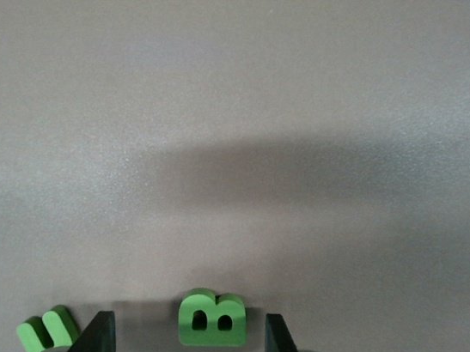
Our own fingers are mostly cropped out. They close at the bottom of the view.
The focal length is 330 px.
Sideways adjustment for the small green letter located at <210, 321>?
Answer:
right 1cm
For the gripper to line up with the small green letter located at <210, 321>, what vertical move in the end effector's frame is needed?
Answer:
up 1cm
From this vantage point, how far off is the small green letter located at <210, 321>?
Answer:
about 15cm
